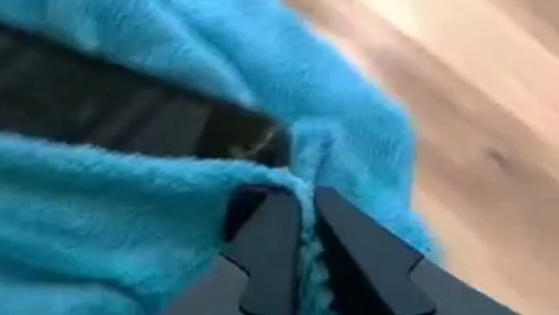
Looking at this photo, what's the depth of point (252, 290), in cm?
About 6.6 cm.
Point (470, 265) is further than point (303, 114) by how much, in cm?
About 2.3 cm.
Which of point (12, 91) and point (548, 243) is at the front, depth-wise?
Point (12, 91).
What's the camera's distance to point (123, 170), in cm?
About 12.1 cm.
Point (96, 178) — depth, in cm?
About 12.1 cm.
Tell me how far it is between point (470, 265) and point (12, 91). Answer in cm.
About 13.6 cm.
